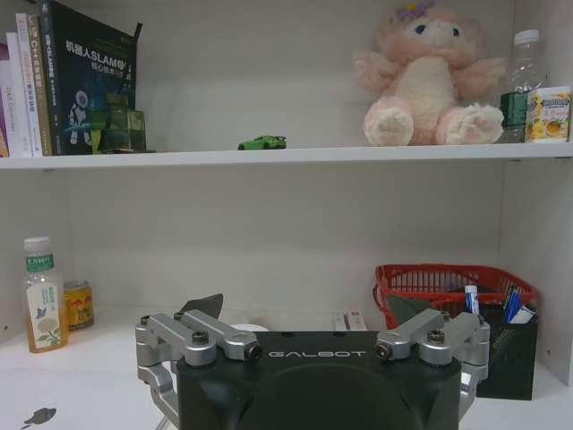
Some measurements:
### Not the pixel distance, the real one: how far is the plush bear at pixel column 429, row 76 from the red basket at pixel column 452, row 282? Reply in plain English.
The vector from the plush bear at pixel column 429, row 76 to the red basket at pixel column 452, row 282 has a length of 40.7 cm.

### Depth of the pen cup at pixel column 507, row 346 from the viewer? Reply in plain English.
The distance from the camera to the pen cup at pixel column 507, row 346 is 47.0 cm.

### Distance from the pen cup at pixel column 507, row 346 to point column 452, row 257? Reply in plain English.
The Euclidean distance from point column 452, row 257 to the pen cup at pixel column 507, row 346 measures 27.9 cm.

### What's the camera depth reading for the plush bear at pixel column 429, row 76? Reply in plain English.
Measured from the camera, the plush bear at pixel column 429, row 76 is 57.1 cm away.

### How far is the bottle at pixel column 44, row 293 from me, looking through this camera? Reply in plain English.
The camera sees the bottle at pixel column 44, row 293 at a depth of 61.8 cm.

### Check which of point column 522, row 282 and point column 367, row 297 is farther from the camera. Reply in plain English.
Of point column 522, row 282 and point column 367, row 297, the more remote from the camera is point column 367, row 297.

### i need the depth for the red basket at pixel column 452, row 282
Reply in plain English.
The distance between the lens and the red basket at pixel column 452, row 282 is 72.1 cm.

